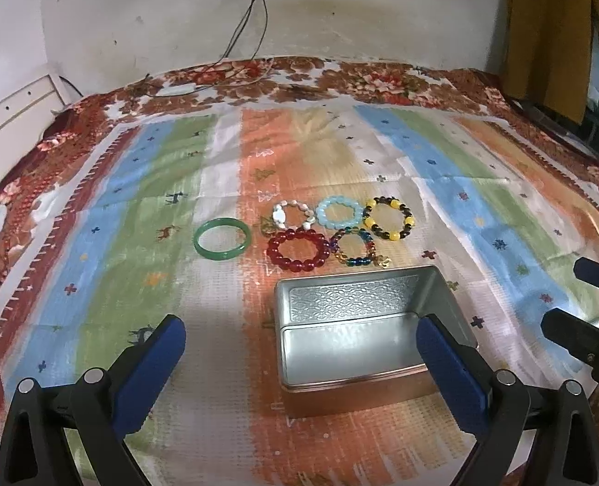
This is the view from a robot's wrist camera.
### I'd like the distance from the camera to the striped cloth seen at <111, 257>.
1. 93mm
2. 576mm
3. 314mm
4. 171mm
3

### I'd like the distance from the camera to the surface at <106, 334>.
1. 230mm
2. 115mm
1

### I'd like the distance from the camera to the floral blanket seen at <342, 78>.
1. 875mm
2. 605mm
1

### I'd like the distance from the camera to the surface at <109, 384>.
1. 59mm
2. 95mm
1

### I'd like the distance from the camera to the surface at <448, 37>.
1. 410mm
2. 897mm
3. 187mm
2

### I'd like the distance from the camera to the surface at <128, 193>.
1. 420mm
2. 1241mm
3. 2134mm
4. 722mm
1

